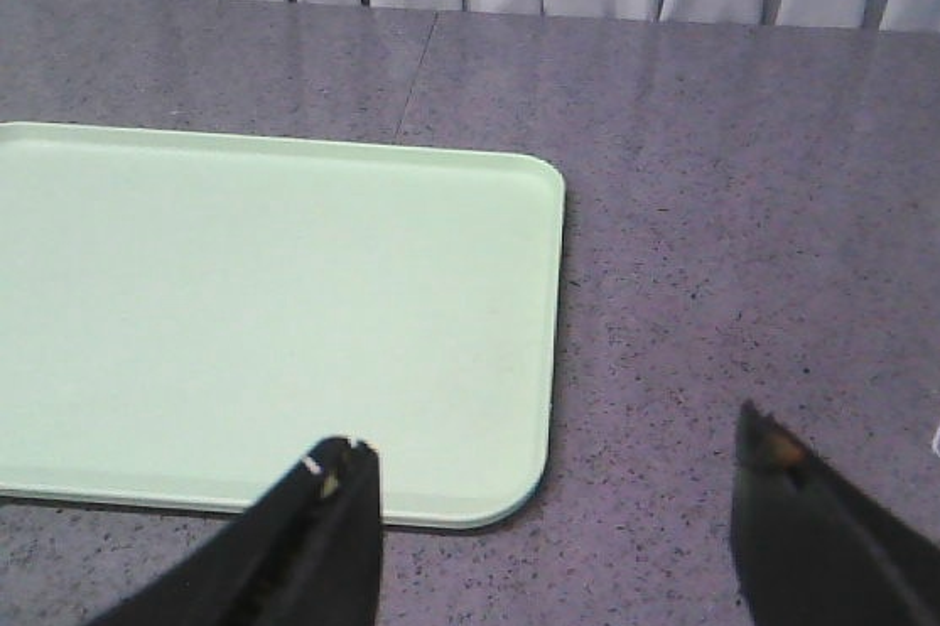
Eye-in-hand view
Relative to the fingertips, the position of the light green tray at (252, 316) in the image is higher.
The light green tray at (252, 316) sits 33 centimetres from the gripper's fingertips.
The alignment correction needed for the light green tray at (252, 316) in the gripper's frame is 15 centimetres to the left and 10 centimetres down.
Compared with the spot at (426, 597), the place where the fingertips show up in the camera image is higher.
